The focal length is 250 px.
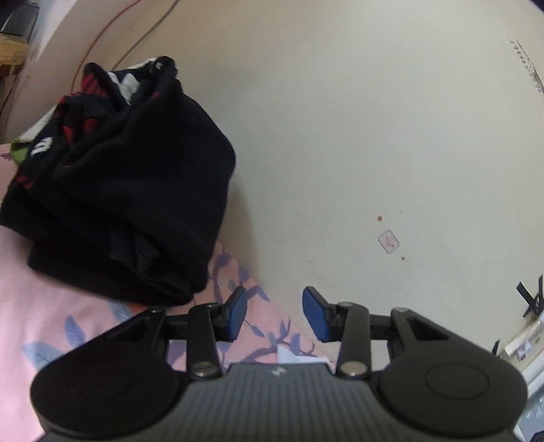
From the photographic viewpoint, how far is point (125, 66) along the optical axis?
31.3cm

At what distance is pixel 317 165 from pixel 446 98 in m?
0.248

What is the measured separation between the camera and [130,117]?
6.61 inches

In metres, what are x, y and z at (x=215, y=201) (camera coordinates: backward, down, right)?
(-0.252, -0.033, -0.064)

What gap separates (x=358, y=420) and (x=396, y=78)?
1.330 ft

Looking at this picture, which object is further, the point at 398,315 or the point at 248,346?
the point at 248,346

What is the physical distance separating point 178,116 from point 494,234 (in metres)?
0.534

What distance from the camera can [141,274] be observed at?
17.2cm

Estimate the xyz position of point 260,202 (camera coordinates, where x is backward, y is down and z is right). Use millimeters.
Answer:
(-373, -45, -25)

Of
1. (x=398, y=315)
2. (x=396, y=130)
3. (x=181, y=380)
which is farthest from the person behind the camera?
(x=396, y=130)

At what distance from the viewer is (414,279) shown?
1.264ft

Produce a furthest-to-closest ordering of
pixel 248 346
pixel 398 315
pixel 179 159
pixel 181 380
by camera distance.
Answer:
1. pixel 248 346
2. pixel 179 159
3. pixel 398 315
4. pixel 181 380

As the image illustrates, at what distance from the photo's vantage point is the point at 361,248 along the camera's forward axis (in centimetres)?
37.8

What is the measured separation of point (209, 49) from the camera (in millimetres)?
306

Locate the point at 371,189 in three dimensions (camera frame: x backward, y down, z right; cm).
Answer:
(-35.2, -6.5, 13.8)

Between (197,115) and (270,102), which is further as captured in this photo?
(270,102)

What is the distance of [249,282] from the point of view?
1.280 feet

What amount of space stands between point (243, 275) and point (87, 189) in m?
0.279

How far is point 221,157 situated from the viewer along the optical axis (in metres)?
0.267

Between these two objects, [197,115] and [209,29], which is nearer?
[197,115]

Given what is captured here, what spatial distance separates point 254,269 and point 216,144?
0.693ft

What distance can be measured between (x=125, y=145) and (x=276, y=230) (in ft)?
0.836

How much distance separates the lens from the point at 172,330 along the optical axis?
88mm
